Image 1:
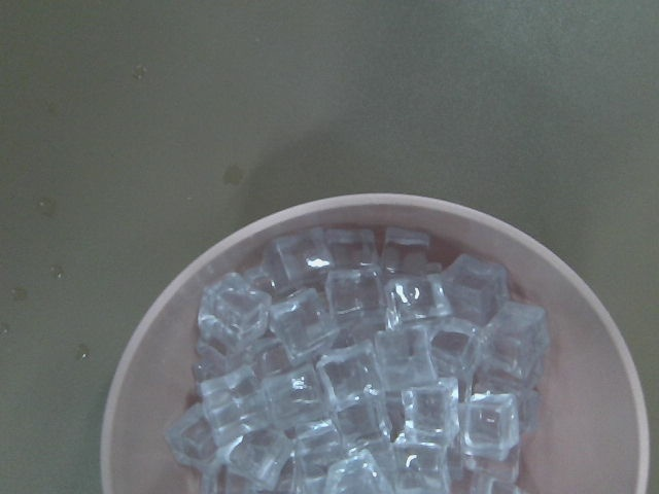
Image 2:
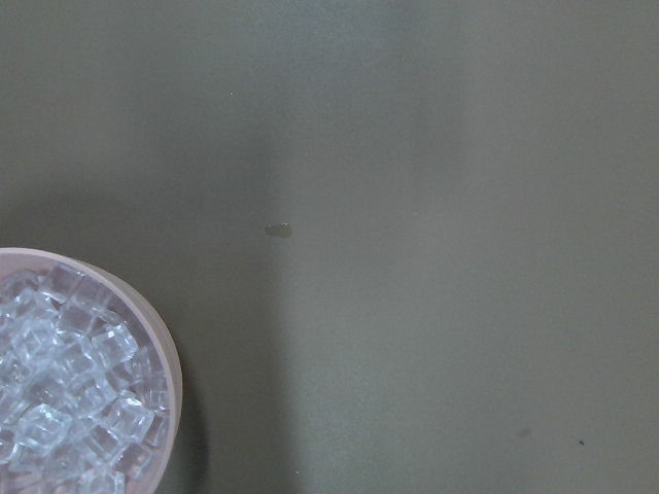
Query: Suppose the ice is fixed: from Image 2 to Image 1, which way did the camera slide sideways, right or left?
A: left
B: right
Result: A
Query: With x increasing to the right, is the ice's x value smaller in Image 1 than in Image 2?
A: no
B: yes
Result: A
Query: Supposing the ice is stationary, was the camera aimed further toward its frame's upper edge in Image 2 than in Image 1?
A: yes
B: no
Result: A
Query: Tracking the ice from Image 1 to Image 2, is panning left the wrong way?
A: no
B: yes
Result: A
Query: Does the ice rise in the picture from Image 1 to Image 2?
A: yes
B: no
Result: B
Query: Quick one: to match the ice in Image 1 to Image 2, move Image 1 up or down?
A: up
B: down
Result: B
